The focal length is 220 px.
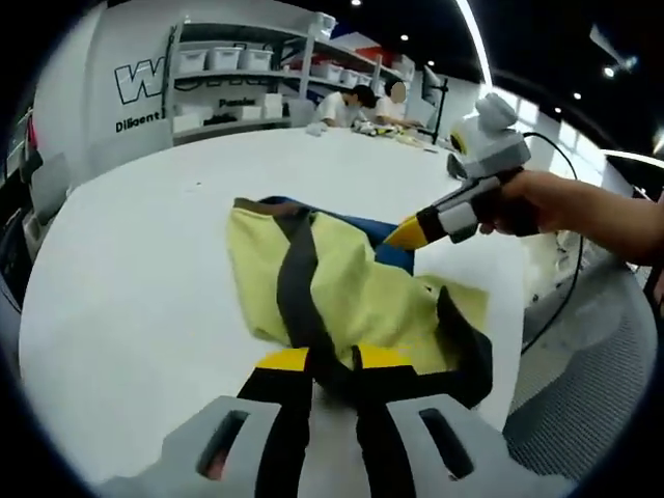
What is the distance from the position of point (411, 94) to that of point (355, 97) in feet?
12.58

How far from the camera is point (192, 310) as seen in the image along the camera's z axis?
162mm

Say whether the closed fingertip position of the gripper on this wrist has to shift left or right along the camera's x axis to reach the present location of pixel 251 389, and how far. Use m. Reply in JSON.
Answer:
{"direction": "left", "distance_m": 0.029}

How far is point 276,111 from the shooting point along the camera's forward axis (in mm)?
2065

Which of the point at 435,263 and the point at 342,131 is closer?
the point at 435,263

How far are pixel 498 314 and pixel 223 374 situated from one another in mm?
293

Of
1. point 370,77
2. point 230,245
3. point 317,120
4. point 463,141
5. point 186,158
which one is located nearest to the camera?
point 463,141

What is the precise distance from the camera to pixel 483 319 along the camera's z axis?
200 millimetres

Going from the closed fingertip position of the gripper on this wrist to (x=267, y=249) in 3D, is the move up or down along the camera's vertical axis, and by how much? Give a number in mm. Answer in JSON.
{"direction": "up", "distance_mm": 50}

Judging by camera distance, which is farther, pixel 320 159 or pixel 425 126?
pixel 425 126

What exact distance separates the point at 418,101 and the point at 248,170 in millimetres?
5250

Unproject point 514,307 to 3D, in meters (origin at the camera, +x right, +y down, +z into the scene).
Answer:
(0.241, 0.080, 0.220)

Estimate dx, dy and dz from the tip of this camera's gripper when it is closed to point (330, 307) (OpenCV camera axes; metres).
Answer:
(-0.002, -0.013, 0.013)

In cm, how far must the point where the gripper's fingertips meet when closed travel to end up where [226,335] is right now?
9.2

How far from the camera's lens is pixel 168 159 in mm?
533

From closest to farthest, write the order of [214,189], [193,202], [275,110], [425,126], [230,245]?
[230,245] → [193,202] → [214,189] → [425,126] → [275,110]

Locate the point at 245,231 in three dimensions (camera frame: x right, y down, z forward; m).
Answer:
(-0.114, -0.021, 0.258)

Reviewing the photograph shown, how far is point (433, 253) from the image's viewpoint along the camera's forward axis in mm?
290

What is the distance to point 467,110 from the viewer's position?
12.362 ft

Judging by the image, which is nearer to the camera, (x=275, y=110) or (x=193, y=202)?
(x=193, y=202)

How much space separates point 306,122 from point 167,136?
144.7 centimetres

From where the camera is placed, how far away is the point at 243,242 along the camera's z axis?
24.4cm

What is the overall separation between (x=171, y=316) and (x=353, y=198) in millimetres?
339

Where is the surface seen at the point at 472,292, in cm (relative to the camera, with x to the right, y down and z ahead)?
(16.5, 5.3, 22.9)

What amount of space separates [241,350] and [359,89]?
1.98 meters

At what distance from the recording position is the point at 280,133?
0.93 m

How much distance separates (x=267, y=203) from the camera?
281mm
